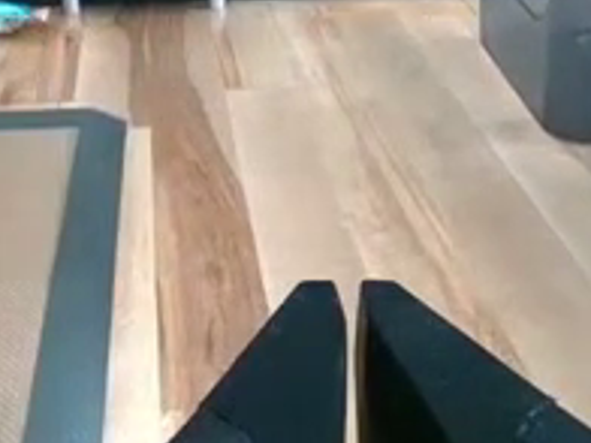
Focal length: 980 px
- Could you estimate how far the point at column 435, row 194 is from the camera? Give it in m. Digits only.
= 0.478
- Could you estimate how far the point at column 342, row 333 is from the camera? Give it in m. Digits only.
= 0.091
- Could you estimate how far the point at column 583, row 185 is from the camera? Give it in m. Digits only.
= 0.490
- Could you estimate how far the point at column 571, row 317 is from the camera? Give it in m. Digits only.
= 0.395
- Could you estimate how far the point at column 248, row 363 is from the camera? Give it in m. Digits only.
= 0.083
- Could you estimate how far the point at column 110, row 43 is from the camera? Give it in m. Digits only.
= 0.650
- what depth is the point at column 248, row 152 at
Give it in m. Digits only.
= 0.513
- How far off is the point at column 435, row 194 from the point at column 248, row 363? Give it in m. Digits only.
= 0.402
